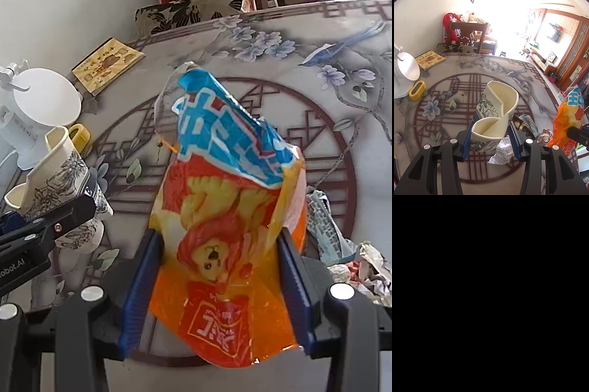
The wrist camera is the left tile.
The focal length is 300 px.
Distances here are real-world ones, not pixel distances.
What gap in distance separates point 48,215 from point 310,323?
15.8cm

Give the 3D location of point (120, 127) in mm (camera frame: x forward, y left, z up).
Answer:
(503, 133, 118)

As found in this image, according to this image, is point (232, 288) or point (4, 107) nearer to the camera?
point (232, 288)

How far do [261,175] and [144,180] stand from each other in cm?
31.6

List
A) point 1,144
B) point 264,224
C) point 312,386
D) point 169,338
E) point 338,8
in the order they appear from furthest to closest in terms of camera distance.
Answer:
point 1,144
point 338,8
point 169,338
point 312,386
point 264,224

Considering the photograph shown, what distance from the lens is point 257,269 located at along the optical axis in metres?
0.11

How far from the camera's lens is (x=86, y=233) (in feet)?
0.70

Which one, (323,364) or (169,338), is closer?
(323,364)

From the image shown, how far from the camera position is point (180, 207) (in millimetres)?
115

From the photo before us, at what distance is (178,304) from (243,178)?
0.06 meters

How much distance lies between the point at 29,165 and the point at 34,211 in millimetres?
440

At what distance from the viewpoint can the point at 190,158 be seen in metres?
0.11

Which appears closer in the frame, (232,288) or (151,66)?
(232,288)

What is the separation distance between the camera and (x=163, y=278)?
124mm

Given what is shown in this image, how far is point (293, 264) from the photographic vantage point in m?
0.10

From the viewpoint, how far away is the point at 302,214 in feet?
0.41

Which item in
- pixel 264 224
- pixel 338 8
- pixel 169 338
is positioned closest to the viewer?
pixel 264 224

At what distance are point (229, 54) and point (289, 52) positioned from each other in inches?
4.40

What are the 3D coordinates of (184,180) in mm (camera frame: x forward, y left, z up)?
(112, 4, 6)

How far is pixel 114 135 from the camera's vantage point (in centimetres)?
49.6

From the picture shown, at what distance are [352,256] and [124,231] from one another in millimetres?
270

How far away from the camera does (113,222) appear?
1.290 ft

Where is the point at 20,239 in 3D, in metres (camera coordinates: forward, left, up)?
(0.135, 0.091, -0.025)
